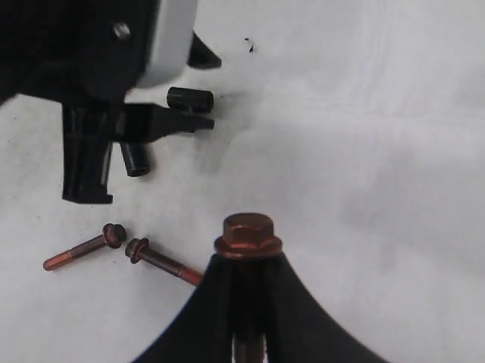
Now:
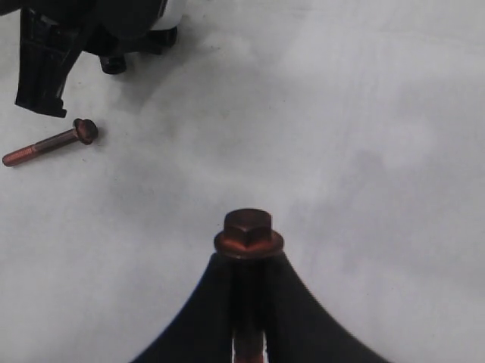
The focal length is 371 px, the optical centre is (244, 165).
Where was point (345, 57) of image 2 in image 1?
[361, 146]
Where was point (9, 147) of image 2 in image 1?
[48, 254]
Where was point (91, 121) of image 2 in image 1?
[119, 225]
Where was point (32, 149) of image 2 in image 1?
[68, 254]
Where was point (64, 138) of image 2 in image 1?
[96, 243]
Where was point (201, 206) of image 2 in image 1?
hidden
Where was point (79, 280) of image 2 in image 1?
out of view
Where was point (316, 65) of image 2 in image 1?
[331, 156]
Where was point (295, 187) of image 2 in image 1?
[320, 285]
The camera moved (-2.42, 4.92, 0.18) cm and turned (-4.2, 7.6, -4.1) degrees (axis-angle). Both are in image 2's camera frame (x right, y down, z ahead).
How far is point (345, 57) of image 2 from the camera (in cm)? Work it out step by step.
Match in image 1: (361, 146)
Lens distortion: small
Without the rotation = (361, 146) rotated by (4.2, -7.6, 4.1) degrees = (311, 126)
Shift in y = 126 − 57 = 69 px
Pixels from centre = 126 − 165 = -39 px
Depth = (focal length × move down − pixels from centre × move ahead) / shift = (371 × 4.92 − (-39) × 0.18) / 69 = (1825.32 − (-7.02)) / 69 = 1832.34 / 69 = 26.6 cm
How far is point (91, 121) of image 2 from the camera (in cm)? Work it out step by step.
Match in image 1: (119, 225)
Lens distortion: small
Without the rotation = (119, 225) rotated by (4.2, -7.6, 4.1) degrees = (59, 189)
Shift in y = 189 − 121 = 68 px
Pixels from centre = 189 − 165 = 24 px
Depth = (focal length × move down − pixels from centre × move ahead) / shift = (371 × 4.92 − 24 × 0.18) / 68 = (1825.32 − 4.32) / 68 = 1821 / 68 = 26.8 cm
